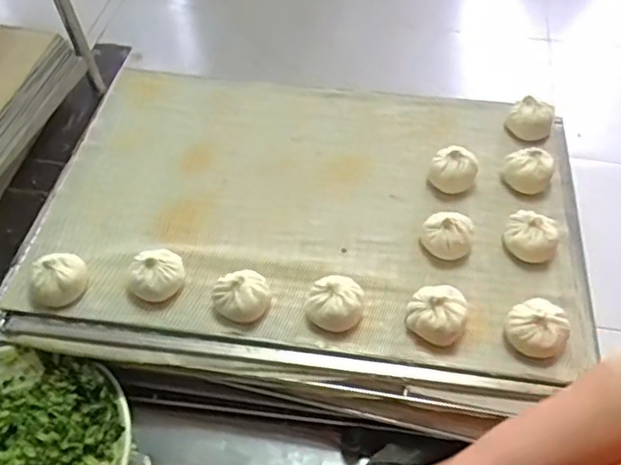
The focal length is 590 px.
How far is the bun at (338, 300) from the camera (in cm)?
59.2
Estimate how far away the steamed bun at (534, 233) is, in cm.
63.6
